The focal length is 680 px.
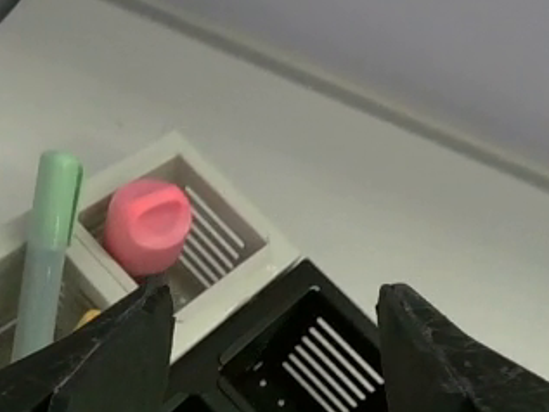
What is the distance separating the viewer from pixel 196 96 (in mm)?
607

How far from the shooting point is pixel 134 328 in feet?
0.387

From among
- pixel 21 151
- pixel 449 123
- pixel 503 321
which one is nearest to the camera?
pixel 21 151

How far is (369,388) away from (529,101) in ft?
1.308

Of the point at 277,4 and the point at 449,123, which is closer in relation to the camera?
the point at 277,4

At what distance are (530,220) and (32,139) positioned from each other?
0.452 meters

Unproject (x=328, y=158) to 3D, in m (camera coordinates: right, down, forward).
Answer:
(0.049, -0.043, 0.611)

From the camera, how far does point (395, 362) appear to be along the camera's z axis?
12.5cm

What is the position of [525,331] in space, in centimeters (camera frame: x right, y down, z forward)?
(21.2, 10.6, 56.1)

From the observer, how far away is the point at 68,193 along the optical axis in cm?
32.2

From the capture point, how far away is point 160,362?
13.6cm

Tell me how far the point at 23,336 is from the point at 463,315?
0.361 metres

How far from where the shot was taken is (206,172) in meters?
0.389

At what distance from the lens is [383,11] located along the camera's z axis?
24.76 inches

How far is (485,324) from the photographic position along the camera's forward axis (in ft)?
1.812

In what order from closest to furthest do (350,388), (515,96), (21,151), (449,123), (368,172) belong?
(350,388)
(21,151)
(368,172)
(515,96)
(449,123)

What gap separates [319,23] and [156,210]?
0.380 meters

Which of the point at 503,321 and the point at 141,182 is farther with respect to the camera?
the point at 503,321

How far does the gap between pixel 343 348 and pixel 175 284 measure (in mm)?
140

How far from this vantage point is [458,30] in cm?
62.3

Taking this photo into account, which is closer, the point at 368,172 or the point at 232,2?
the point at 368,172

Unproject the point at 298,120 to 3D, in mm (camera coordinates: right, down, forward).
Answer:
(23, -79, 627)

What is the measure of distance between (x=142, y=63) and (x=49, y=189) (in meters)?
0.315
